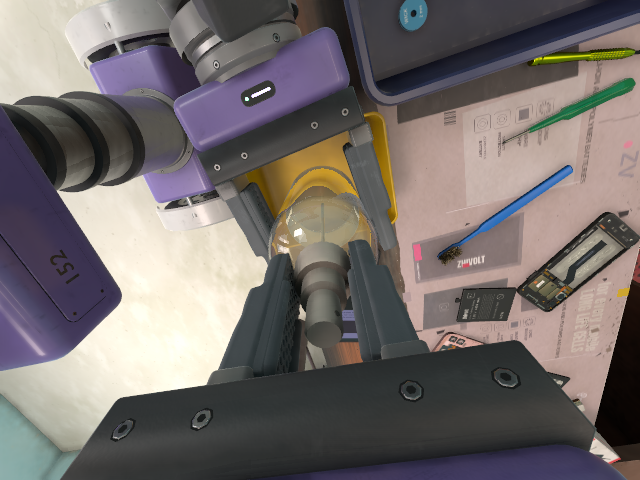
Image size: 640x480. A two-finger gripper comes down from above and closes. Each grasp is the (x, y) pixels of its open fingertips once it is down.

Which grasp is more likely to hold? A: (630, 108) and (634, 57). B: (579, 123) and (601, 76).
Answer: B

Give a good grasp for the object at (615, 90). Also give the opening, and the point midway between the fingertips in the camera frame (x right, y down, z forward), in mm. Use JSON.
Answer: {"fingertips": [[560, 97], [564, 128]], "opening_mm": 36, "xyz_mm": [274, -143, 320]}

